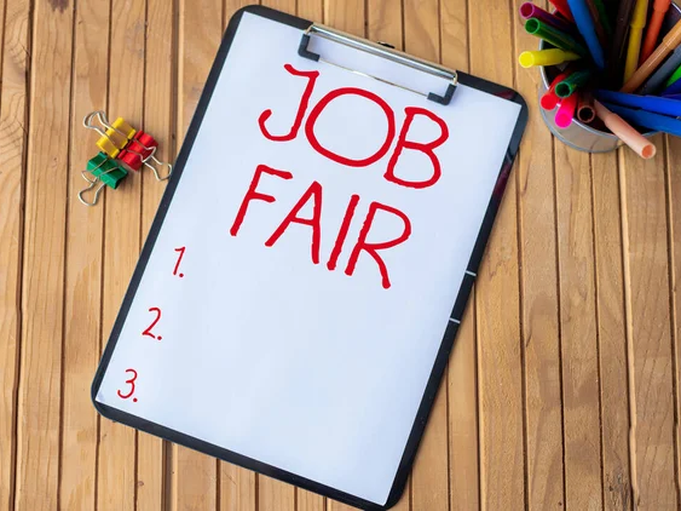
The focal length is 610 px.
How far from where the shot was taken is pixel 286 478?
52cm

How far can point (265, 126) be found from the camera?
54 cm

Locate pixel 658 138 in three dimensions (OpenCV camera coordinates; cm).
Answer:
(28, -10, 55)

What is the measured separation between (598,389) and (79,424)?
1.48ft

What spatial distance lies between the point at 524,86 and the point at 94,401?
466 mm

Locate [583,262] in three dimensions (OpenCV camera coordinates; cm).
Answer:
(21, 1, 54)

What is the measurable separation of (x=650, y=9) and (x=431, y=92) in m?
0.18

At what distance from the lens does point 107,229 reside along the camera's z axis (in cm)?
54

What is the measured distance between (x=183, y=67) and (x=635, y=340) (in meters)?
0.47

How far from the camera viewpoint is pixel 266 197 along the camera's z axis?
21.0 inches

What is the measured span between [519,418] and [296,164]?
0.29 m

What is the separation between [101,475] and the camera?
528 millimetres

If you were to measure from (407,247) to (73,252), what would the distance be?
0.29 metres

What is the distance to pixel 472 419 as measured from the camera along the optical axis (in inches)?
20.9

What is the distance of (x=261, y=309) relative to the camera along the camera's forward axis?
526 millimetres

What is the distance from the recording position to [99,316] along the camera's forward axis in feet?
1.76

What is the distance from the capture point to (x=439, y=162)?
0.53 m

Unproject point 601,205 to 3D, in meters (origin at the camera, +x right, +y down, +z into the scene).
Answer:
(0.23, -0.04, 0.55)
